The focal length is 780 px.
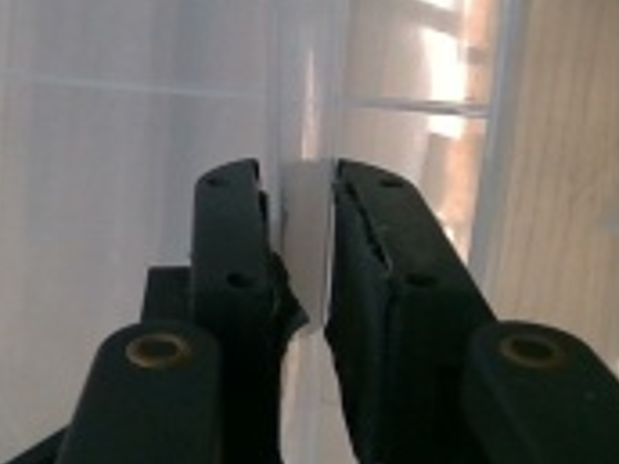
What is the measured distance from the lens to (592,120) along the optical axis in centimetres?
24.7

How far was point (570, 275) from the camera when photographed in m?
0.26

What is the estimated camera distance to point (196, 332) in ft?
0.25

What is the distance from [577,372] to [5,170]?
0.633 feet

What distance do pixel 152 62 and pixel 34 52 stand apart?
41 millimetres

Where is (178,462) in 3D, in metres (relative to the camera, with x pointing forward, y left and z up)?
(0.060, 0.010, -0.017)

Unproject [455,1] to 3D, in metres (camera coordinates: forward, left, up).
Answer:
(0.257, -0.047, 0.075)

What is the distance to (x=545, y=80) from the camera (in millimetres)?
251

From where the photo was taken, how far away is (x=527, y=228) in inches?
10.22

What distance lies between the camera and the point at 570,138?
0.822 ft

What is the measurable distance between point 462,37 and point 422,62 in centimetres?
1.5

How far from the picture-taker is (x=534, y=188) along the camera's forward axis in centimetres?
25.7

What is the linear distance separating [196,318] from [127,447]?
2.2cm

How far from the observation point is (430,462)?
0.275 ft

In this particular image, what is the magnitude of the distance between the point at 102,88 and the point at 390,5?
0.11 meters

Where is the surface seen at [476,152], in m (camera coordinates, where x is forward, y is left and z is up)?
(0.262, -0.054, 0.026)

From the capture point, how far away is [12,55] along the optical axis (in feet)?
0.71

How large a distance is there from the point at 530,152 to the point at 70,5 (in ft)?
0.49
